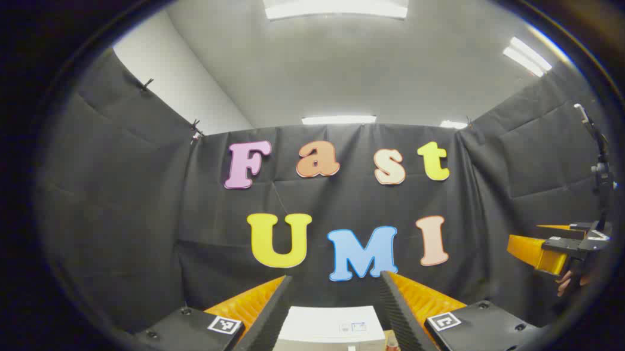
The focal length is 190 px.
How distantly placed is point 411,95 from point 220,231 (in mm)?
2793

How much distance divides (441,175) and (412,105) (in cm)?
201.9

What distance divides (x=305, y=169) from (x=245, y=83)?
6.995ft

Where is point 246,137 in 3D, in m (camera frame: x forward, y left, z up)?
(1.255, 0.463, 0.303)

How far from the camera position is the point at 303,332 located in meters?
0.447

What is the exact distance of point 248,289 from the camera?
830mm

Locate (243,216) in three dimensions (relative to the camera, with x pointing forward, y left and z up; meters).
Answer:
(1.003, 0.393, -0.257)

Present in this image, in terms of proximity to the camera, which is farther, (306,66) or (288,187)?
(306,66)

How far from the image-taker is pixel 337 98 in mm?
2582

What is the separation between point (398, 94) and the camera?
2257 millimetres

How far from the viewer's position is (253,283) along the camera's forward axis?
2.773ft

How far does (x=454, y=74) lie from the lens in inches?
60.42

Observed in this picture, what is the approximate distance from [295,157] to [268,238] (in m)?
0.561

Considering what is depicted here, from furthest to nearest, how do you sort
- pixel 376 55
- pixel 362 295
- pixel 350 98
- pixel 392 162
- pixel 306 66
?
pixel 350 98
pixel 306 66
pixel 376 55
pixel 392 162
pixel 362 295

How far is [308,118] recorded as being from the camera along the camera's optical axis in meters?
3.147

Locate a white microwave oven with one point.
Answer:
(332, 344)

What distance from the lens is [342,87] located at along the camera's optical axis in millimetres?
2339

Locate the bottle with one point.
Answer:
(392, 346)
